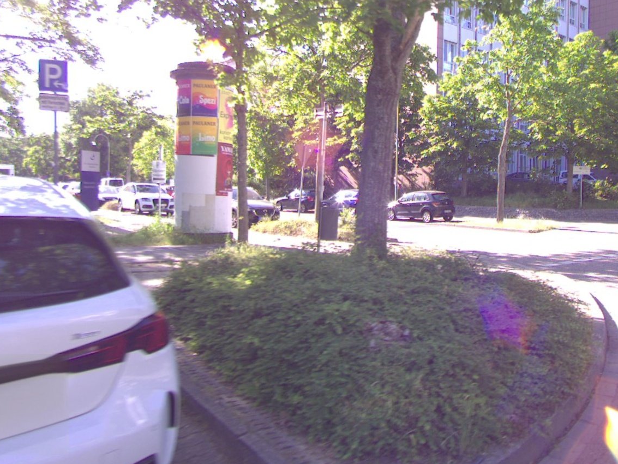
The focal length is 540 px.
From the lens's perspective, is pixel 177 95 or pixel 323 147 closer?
pixel 177 95

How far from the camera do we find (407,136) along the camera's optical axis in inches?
1317

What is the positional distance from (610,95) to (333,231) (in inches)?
679

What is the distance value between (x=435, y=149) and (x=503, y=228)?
10391 mm

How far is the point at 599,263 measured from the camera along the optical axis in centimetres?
1088

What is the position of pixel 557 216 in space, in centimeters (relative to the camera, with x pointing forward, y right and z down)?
(2529, 1205, -70)

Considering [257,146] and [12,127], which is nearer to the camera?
[257,146]

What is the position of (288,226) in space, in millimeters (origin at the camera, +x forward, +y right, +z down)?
(16822, -608, -170)

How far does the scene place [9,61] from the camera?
55.2 feet

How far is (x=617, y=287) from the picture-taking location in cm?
808

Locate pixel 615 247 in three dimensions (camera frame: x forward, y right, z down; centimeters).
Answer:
(1383, 820, 42)

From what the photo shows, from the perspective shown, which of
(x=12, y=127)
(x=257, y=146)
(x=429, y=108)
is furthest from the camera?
(x=12, y=127)

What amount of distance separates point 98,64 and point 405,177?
85.8 ft

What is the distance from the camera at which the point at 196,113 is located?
12586mm

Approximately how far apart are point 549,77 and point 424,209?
7957 mm

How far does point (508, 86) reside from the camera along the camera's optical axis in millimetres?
20646

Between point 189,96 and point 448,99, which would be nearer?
point 189,96

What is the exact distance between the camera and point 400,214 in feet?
87.4

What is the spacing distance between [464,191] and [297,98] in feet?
62.7

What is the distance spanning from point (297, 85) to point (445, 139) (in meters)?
18.1

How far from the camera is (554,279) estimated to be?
8.22 meters

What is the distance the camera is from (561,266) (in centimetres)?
1066

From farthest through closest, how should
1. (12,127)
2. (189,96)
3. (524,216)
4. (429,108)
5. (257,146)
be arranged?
(12,127)
(257,146)
(429,108)
(524,216)
(189,96)
